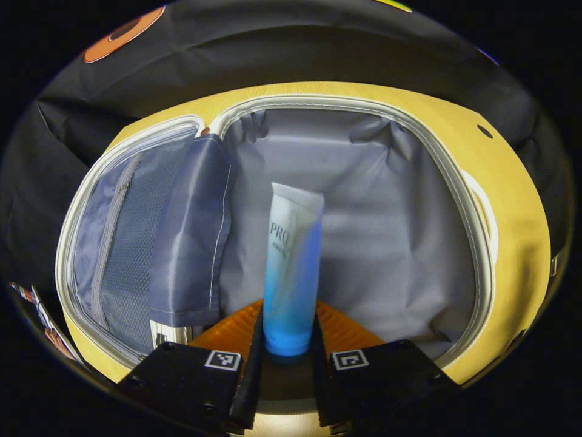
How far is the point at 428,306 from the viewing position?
11.1cm

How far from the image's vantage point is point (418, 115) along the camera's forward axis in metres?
0.256

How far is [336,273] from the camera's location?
14.5cm

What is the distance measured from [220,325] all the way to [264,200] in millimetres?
123

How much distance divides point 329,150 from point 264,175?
80 millimetres

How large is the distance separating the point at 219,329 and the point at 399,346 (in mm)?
97

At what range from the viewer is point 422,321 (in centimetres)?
11.0

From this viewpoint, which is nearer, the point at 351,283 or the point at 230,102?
the point at 351,283

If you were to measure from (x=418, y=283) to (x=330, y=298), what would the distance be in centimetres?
7.6

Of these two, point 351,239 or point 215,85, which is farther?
point 215,85

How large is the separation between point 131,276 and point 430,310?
0.825 feet

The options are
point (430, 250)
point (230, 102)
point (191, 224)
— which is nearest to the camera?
point (191, 224)

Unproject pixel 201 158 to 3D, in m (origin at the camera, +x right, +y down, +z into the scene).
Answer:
(-0.067, -0.051, 0.128)

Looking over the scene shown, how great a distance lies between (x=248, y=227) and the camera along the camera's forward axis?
0.163 meters

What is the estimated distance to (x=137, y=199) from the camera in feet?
0.488

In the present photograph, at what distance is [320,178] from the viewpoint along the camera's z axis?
0.185m

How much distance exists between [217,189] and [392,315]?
0.179 m

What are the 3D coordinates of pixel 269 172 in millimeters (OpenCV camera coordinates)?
(-22, -53, 189)

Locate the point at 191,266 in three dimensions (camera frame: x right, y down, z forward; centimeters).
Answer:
(-6.0, 3.2, 10.2)

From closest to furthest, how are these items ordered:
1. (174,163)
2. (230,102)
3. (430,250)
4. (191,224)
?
(191,224) → (430,250) → (174,163) → (230,102)

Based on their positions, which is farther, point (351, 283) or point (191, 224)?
point (351, 283)

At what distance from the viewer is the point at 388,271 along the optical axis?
14.1 cm

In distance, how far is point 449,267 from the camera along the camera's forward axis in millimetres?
109
